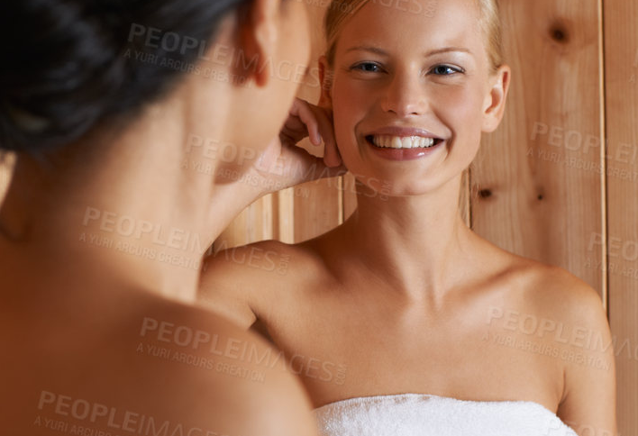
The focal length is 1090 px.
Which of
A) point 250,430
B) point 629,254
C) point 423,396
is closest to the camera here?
point 250,430

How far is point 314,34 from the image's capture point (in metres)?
1.82

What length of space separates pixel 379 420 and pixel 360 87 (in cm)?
41

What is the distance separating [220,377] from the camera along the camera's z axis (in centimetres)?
62

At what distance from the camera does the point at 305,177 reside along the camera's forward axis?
1411mm

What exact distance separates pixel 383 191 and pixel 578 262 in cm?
44

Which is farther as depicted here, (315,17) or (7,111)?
(315,17)

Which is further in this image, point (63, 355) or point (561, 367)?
point (561, 367)

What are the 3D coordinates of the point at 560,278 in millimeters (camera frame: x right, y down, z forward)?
(310, 80, 1462)

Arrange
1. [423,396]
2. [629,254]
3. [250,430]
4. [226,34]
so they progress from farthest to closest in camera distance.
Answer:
[629,254]
[423,396]
[226,34]
[250,430]

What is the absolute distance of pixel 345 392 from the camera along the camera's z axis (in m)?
1.31

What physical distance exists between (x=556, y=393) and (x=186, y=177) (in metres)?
0.75

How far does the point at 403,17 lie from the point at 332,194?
1.68 feet

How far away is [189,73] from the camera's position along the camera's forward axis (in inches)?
29.7

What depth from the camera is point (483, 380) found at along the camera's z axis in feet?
4.42

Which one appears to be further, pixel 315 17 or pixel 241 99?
pixel 315 17

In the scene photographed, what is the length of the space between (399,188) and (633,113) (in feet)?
1.59

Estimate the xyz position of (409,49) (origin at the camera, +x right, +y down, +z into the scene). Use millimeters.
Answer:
(106, -201, 1338)

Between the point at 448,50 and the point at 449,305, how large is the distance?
31 centimetres

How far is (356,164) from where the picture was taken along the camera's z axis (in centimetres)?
138

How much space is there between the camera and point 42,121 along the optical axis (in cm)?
69

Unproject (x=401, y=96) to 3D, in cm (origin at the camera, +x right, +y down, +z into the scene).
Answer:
(9, -14, 132)

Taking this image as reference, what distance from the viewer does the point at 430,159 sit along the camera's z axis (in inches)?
53.2
